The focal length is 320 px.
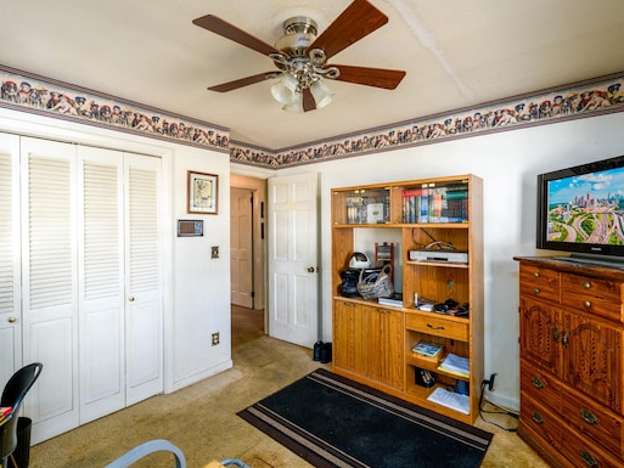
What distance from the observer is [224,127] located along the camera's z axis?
324cm

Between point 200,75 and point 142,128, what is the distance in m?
0.91

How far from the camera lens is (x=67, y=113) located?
2.27 m

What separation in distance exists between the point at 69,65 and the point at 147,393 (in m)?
2.60

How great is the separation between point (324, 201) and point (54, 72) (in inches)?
105

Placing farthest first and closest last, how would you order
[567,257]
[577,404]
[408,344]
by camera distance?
[408,344]
[567,257]
[577,404]

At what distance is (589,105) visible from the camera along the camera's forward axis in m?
2.27

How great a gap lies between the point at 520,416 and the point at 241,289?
4623 mm

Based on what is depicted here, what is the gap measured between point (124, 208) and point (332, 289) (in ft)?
6.75

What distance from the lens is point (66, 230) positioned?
231 cm

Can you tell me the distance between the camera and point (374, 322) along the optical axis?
117 inches

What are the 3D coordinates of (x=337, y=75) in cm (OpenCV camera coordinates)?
(13, -81, 160)

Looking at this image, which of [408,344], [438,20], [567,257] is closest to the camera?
[438,20]

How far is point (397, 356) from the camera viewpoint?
283 cm

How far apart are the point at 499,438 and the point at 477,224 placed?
154 cm

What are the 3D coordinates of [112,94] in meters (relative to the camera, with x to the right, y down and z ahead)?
(-1.58, -1.10, 2.44)

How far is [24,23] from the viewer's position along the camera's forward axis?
1557mm

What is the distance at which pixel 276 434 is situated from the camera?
7.55 feet

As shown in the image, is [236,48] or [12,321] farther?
[12,321]

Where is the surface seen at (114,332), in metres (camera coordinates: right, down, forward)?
(-1.62, 0.81, 2.58)

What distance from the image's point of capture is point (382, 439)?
227 centimetres

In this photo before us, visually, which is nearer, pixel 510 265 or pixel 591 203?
pixel 591 203

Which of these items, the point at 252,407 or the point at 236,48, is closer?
the point at 236,48
